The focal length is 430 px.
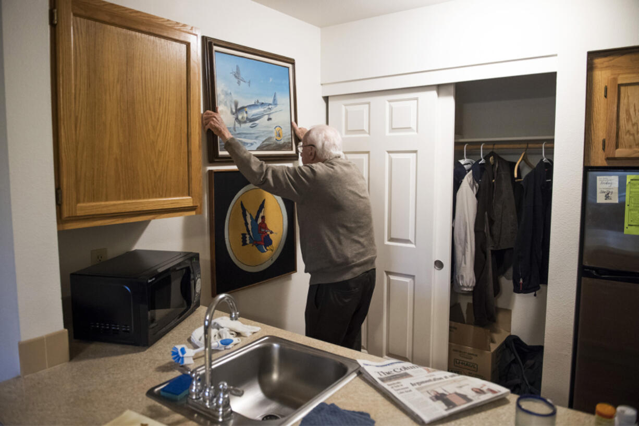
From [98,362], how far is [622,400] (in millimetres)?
2354

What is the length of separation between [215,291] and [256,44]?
1.47 meters

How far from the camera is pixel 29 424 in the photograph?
1.11 m

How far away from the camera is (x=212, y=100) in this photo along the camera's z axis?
7.49 ft

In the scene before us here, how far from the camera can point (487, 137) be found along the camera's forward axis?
3.23 m

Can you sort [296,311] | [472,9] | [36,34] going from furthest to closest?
[296,311], [472,9], [36,34]

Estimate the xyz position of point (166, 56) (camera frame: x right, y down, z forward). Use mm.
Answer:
(-587, -600, 1657)

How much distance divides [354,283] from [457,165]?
4.47 ft

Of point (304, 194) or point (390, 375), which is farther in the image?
point (304, 194)

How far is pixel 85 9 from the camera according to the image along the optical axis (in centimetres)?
138

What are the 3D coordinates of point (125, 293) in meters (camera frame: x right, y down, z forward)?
(-0.69, 0.29, 1.53)

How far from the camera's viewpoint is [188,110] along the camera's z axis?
1.75 meters

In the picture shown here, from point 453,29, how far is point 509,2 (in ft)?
1.03

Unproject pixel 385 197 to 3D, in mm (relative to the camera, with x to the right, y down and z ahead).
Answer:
(450, -106, 2926)

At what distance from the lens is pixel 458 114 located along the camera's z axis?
3.35 metres

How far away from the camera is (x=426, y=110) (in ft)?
8.98

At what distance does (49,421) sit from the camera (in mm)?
1125

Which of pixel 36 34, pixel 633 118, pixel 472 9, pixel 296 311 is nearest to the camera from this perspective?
pixel 36 34

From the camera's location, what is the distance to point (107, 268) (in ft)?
5.38

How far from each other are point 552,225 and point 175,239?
1.97 metres

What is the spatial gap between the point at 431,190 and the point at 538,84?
1.17m

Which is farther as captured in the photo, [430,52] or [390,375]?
[430,52]

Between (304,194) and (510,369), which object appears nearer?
(304,194)
